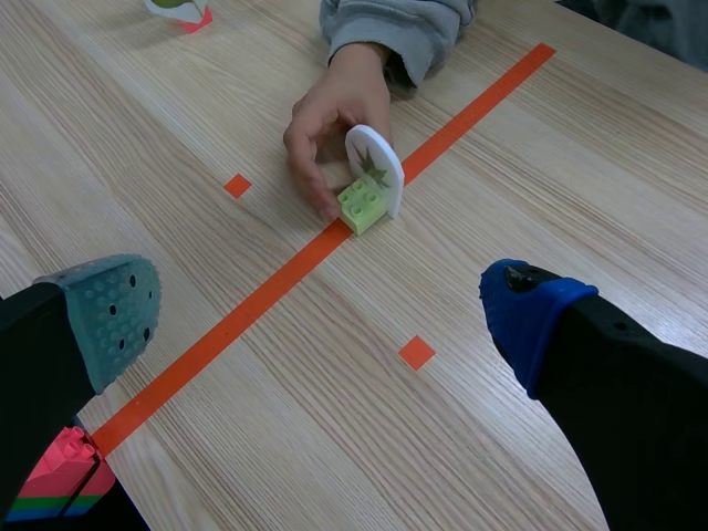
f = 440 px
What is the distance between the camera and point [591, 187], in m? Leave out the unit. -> 0.367
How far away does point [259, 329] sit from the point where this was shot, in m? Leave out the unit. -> 0.334
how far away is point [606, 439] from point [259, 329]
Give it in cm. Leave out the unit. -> 28.4
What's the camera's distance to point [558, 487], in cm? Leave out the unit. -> 27.4
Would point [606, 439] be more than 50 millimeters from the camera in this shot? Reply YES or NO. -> YES.
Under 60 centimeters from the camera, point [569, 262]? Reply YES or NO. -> YES.
